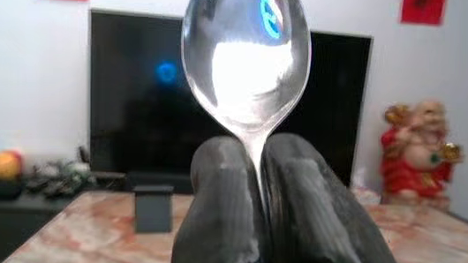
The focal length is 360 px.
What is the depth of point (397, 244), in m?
0.68
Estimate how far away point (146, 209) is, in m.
0.64
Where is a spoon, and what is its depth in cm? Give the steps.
Position in the image: (245, 31)
Endpoints: (189, 84), (305, 84)
Span in pixels = 305 − 189 = 116 px
True span ≈ 3.5 cm
Distance from the camera = focal length × true span / span in pixels = 360 × 3.5 / 116 = 10.9 cm
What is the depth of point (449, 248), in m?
0.67
